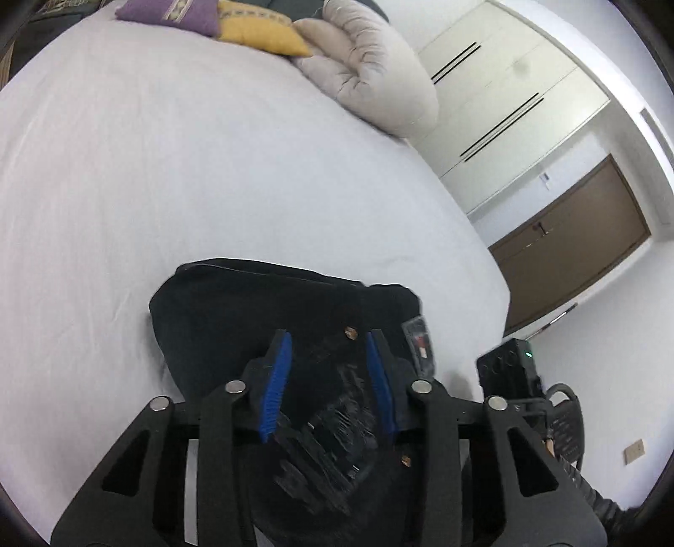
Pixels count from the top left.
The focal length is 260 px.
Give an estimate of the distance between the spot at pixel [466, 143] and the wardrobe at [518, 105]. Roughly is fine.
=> approx. 0.9 m
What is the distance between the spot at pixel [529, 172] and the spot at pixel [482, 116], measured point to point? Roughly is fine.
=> approx. 0.8 m
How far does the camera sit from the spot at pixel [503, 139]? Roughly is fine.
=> approx. 2.1 m
